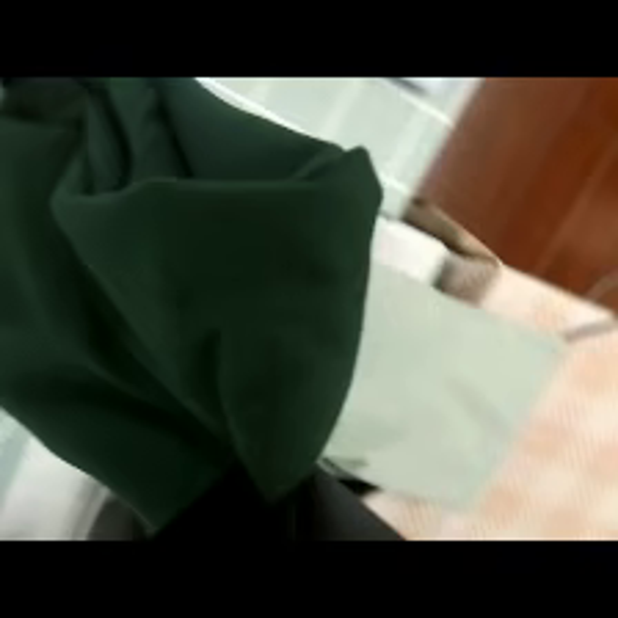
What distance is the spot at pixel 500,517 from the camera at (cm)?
53.7 centimetres

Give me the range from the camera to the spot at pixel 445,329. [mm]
455 millimetres

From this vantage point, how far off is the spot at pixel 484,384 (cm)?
47.9 centimetres

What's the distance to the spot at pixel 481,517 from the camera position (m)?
0.532 metres

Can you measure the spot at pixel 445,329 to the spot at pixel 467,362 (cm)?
3.4 centimetres

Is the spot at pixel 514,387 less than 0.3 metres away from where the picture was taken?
no

